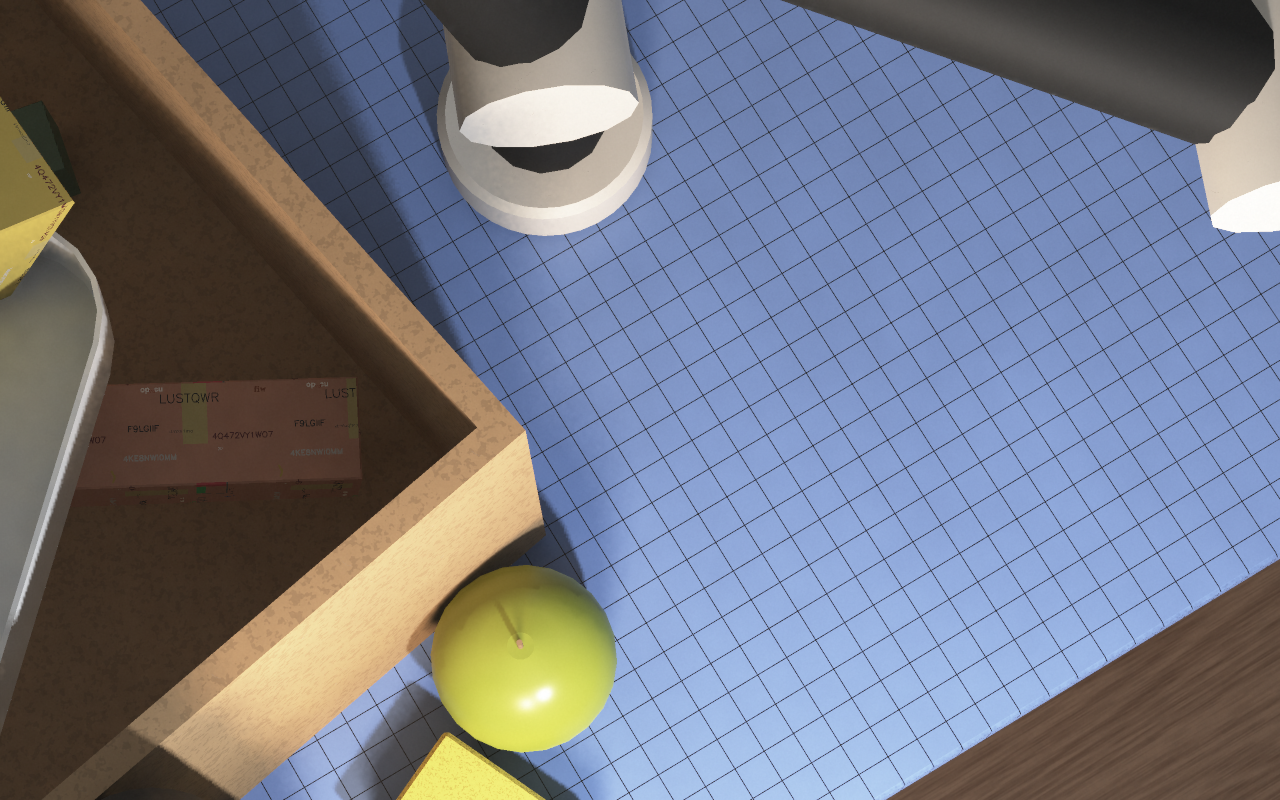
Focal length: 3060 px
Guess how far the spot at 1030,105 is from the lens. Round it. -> 5 ft
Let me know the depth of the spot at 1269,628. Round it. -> 7 ft
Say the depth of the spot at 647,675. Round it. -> 4 ft
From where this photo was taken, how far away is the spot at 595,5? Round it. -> 4 ft
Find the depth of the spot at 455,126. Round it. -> 5 ft
